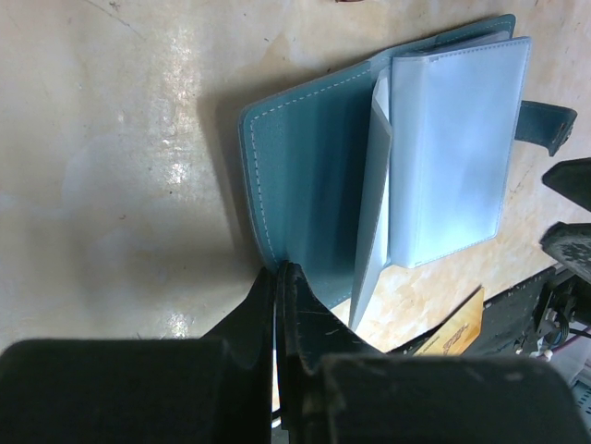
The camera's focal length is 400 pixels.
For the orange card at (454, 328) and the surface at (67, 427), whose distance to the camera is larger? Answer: The orange card at (454, 328).
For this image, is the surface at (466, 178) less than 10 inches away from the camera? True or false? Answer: True.
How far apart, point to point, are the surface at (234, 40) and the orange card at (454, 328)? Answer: 10.2 inches.
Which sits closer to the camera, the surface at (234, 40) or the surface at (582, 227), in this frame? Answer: The surface at (234, 40).
